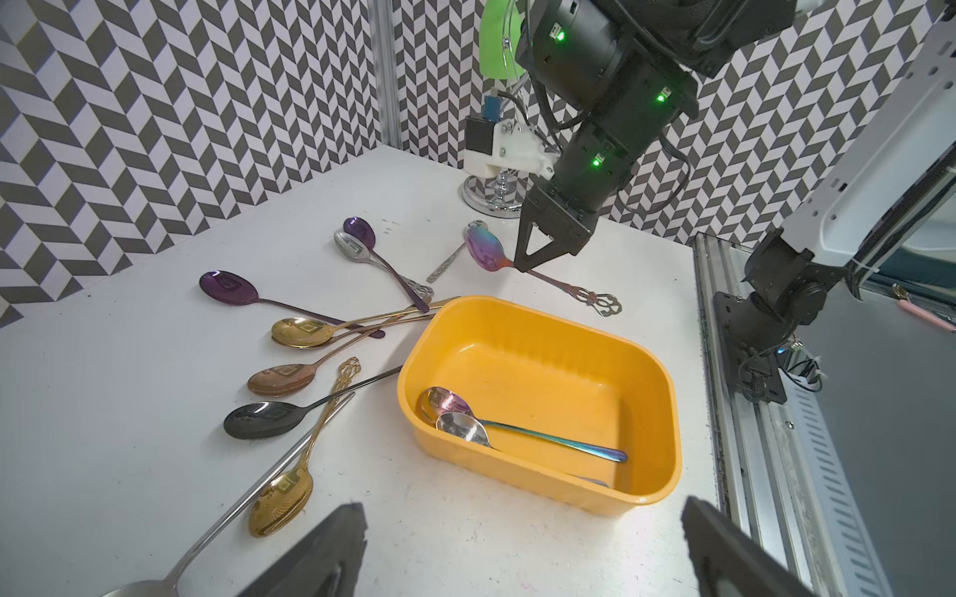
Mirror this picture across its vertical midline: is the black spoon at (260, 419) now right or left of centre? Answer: Right
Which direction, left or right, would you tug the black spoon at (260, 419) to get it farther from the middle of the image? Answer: Left
